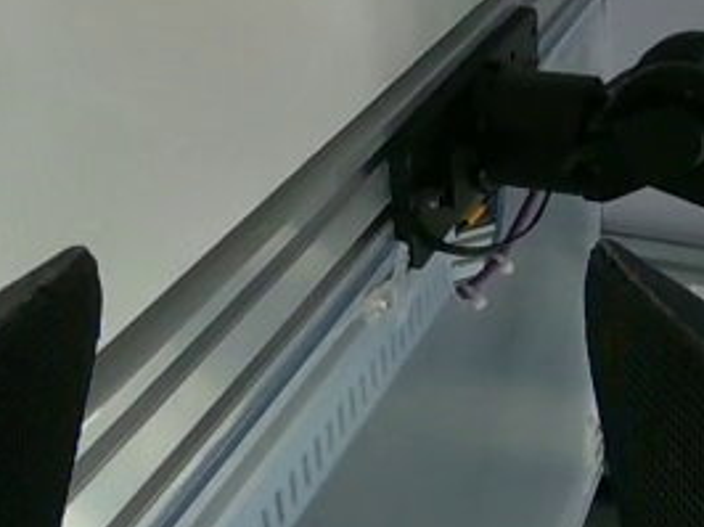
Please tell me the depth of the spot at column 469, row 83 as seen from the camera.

roughly 521 mm

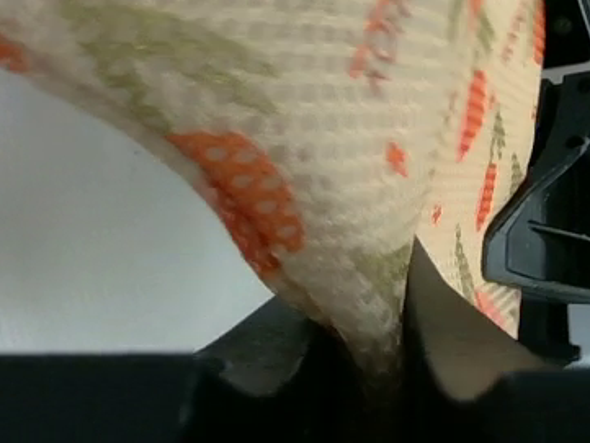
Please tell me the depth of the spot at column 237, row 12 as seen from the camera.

roughly 76 mm

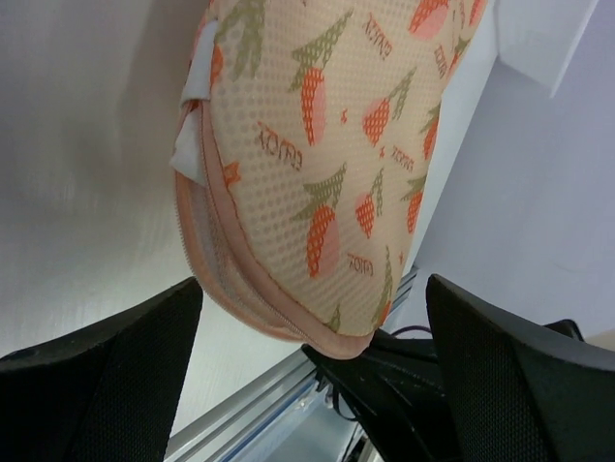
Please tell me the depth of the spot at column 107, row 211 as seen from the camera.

roughly 137 mm

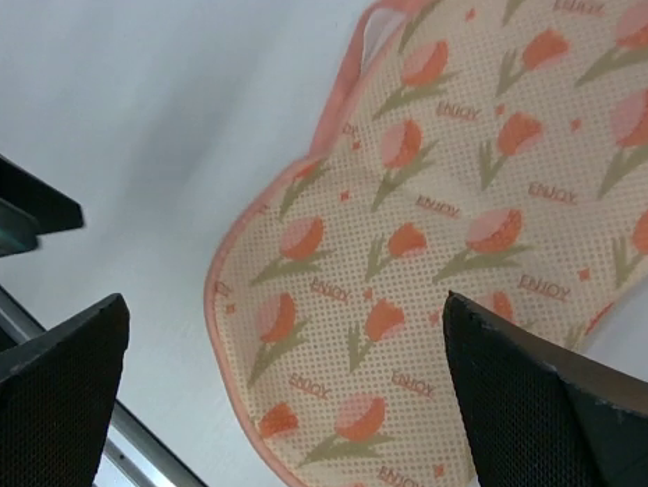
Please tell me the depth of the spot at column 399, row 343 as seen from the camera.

roughly 288 mm

